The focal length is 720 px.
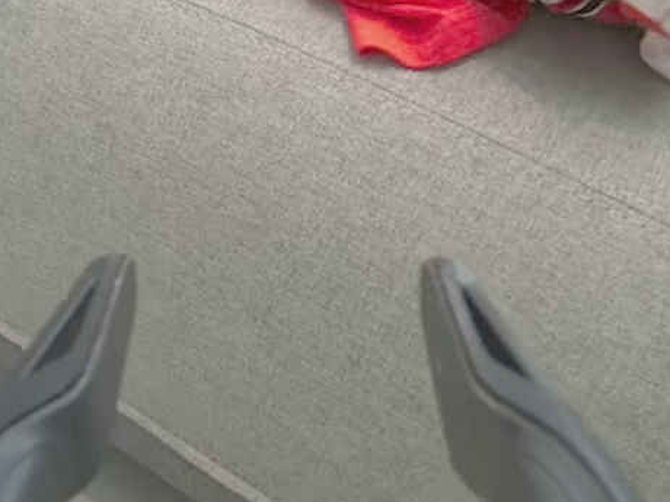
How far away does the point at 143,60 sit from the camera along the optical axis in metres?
0.300

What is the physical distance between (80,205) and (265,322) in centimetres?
10.5

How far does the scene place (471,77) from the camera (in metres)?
0.292

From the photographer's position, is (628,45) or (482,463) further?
(628,45)

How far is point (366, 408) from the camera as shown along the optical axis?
307mm

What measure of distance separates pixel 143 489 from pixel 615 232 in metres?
0.347

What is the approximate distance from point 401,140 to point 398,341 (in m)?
0.079

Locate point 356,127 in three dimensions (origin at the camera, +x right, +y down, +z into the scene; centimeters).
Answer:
(0.8, -4.9, 28.3)

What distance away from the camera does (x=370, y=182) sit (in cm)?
28.1

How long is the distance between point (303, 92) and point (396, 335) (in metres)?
0.104

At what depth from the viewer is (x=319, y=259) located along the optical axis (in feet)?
0.950

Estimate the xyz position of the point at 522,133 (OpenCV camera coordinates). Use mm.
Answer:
(71, -45, 281)

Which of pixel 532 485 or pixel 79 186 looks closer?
pixel 532 485

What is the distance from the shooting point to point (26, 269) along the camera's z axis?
358 millimetres

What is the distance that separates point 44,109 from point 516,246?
0.215m

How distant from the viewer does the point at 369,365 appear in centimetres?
29.8

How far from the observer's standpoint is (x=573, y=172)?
276 millimetres

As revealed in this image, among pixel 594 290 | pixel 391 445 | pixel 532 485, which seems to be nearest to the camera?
pixel 532 485

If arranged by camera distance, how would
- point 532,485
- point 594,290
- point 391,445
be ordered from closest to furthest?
point 532,485, point 594,290, point 391,445

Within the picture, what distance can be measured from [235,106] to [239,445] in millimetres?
166

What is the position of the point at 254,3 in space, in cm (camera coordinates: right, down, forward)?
(-3.4, -10.6, 30.3)

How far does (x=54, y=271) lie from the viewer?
0.350 meters
